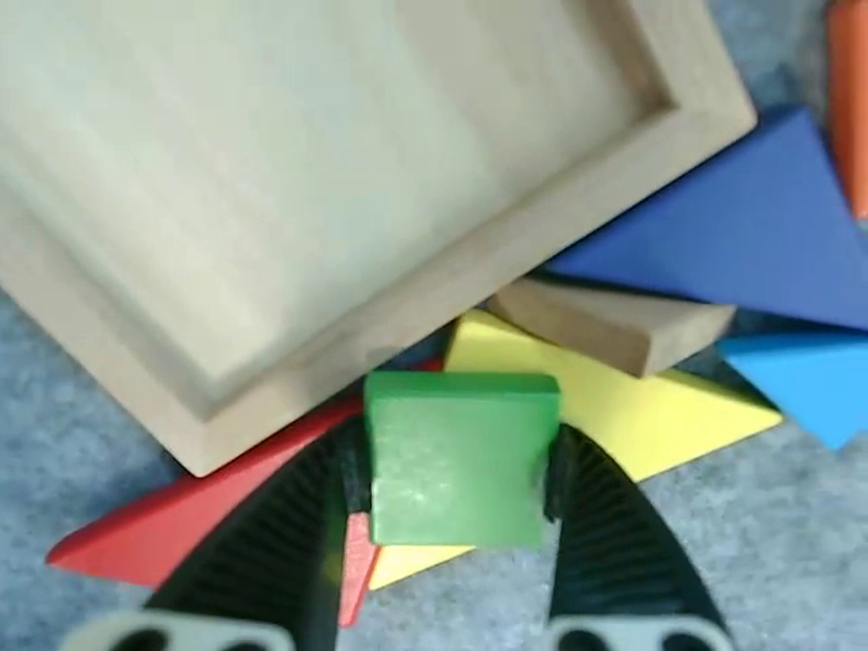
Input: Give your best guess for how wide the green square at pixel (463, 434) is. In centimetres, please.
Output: 3.2 cm
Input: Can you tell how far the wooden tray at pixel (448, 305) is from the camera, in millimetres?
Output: 109 mm
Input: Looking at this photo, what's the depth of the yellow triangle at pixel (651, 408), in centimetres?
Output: 11.9 cm
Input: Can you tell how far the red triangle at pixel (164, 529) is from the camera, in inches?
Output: 5.0 in
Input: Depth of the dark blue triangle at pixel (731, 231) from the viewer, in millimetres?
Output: 101 mm
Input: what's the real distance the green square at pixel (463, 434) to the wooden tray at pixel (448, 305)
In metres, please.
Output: 0.023 m
